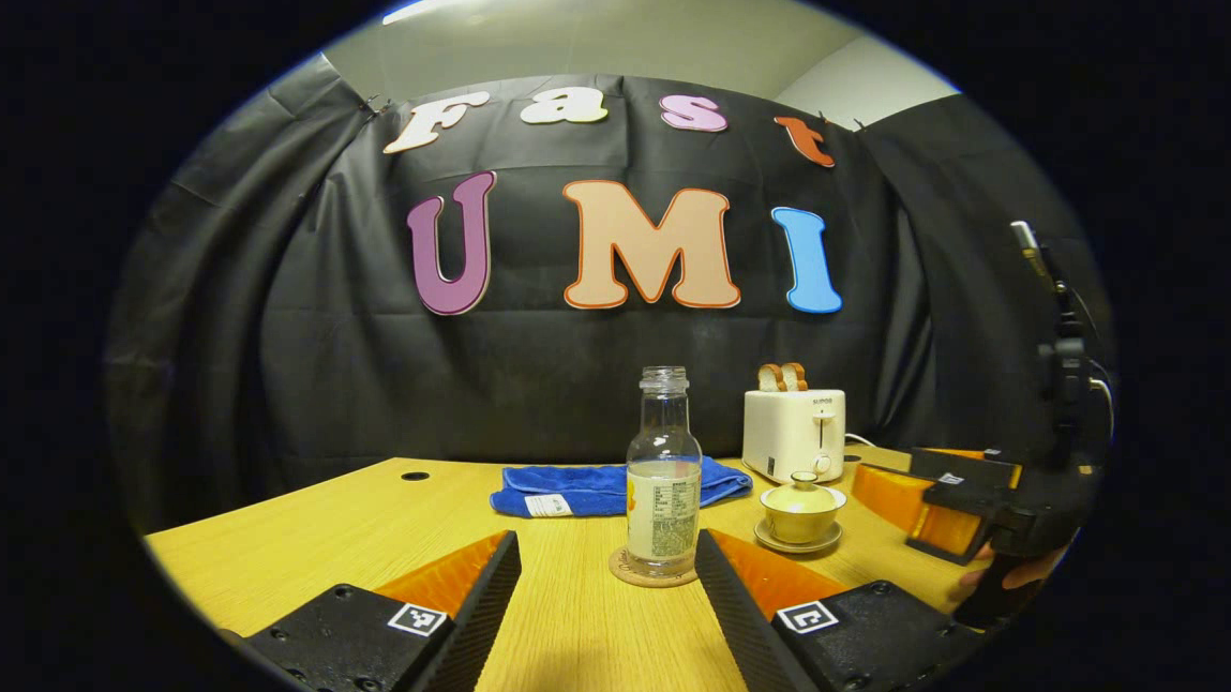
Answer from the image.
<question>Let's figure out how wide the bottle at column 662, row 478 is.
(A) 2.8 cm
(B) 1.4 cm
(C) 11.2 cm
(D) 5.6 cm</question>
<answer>(D)</answer>
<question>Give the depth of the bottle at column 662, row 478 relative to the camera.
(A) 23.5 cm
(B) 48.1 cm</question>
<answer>(A)</answer>
